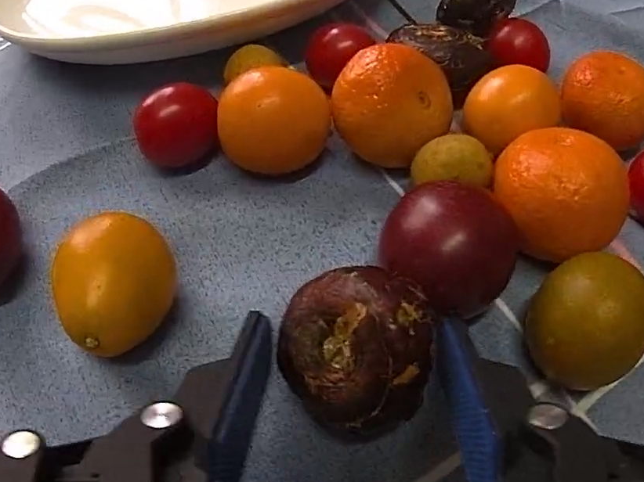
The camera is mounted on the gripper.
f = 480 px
Query: If y grows downward from the top of the photo, does the dark wrinkled fruit at (x=357, y=329) have a bigger y than the red tomato at (x=174, y=120)?
A. yes B. no
Result: A.
Query: If the image is rotated 180 degrees, which side of the dark wrinkled fruit at (x=357, y=329) does the red tomato at (x=174, y=120) end up on: right or left?
A. left B. right
Result: B.
Query: For a time-of-flight sensor at the lens, would the dark wrinkled fruit at (x=357, y=329) or the red tomato at (x=174, y=120) return its echo later? Pick the red tomato at (x=174, y=120) or the dark wrinkled fruit at (x=357, y=329).
A. the dark wrinkled fruit B. the red tomato
Result: B.
Query: To move the dark wrinkled fruit at (x=357, y=329) onto the spot of the red tomato at (x=174, y=120) by the shortest path, which way does it go in the image, left or right?
A. left B. right
Result: A.
